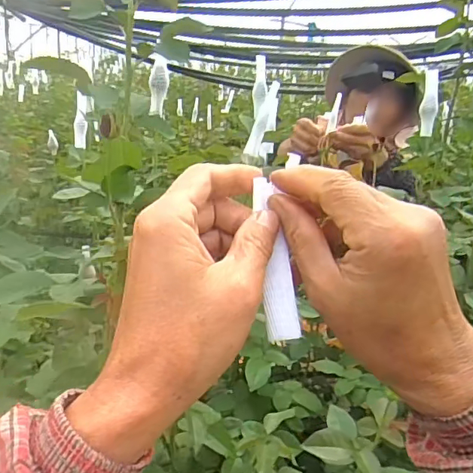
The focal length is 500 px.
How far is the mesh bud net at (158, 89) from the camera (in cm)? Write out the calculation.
Opposite edges: (161, 55), (153, 115)
Real size ≈ 8.3 cm
Size in pixels = √((161 − 153)² + (115 − 55)²) = 61 px
Depth = focal length × real size ÷ size in pixels = 500 × 8.3 ÷ 61 = 68.0 cm
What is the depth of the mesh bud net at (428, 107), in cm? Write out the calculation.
Opposite edges: (434, 69), (424, 137)
Real size ≈ 10.7 cm
Size in pixels = √((434 − 424)² + (137 − 69)²) = 69 px
Depth = focal length × real size ÷ size in pixels = 500 × 10.7 ÷ 69 = 77.5 cm
